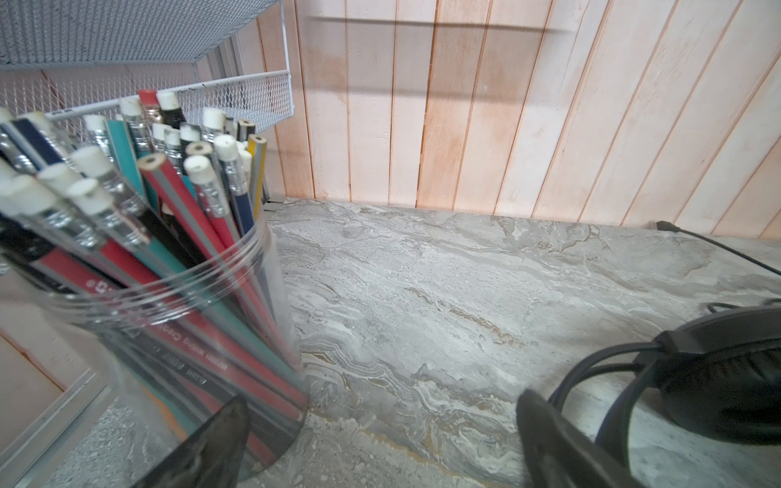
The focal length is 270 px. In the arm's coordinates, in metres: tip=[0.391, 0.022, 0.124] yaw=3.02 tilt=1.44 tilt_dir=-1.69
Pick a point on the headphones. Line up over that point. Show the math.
Headphones: at (692, 360)
Going straight down, the gripper lands: below the image
Gap right in the image: about 0.202 m
Gap up in the image: about 0.058 m
Image right, in the arm's axes = (cos(yaw), sin(yaw)) = (cos(3.02), sin(3.02)) = (-0.993, 0.121)
Image up, in the arm's axes = (-sin(yaw), cos(yaw)) = (-0.121, -0.993)
Move = gap right * image right + gap up * image up = 0.202 * (-0.993, 0.121) + 0.058 * (-0.121, -0.993) = (-0.208, -0.033) m
New position = tip + move = (0.391, 0.022) + (-0.208, -0.033) = (0.183, -0.011) m
Distance to move = sqrt((-0.208)^2 + (-0.033)^2) = 0.211 m
Lined up before the move (within 0.02 m)? 0.211 >= 0.02, so no
